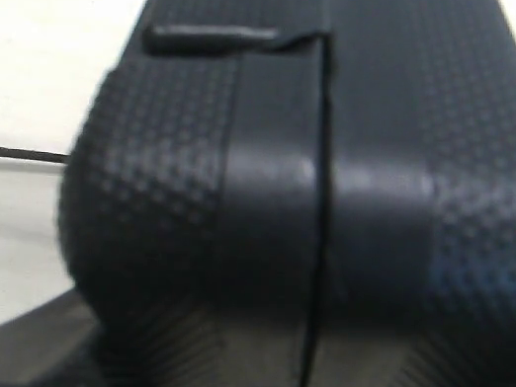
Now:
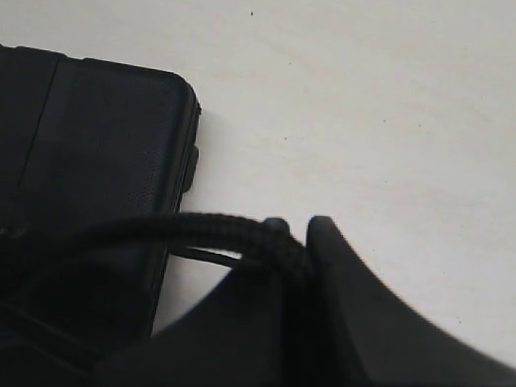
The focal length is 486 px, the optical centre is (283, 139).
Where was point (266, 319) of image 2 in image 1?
on the gripper
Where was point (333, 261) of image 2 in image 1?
on the gripper
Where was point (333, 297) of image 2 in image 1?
on the gripper
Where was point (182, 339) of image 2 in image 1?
on the gripper
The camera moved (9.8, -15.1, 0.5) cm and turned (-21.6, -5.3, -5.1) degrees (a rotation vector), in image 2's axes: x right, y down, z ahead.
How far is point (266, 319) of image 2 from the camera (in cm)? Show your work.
Match in image 1: it moves with the camera, so can't triangulate
Depth by eye ≈ 7.1 cm
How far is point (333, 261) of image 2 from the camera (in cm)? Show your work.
Match in image 1: it moves with the camera, so can't triangulate
Depth by eye ≈ 9.2 cm
